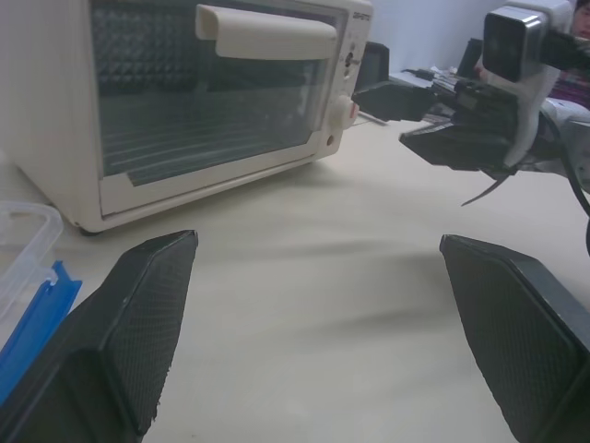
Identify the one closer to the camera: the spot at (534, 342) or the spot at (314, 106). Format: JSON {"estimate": "spot at (534, 342)"}
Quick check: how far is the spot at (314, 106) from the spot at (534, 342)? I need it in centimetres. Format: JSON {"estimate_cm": 33.1}
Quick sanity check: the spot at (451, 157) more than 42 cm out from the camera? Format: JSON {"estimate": false}
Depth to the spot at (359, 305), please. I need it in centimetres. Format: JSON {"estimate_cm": 25.5}
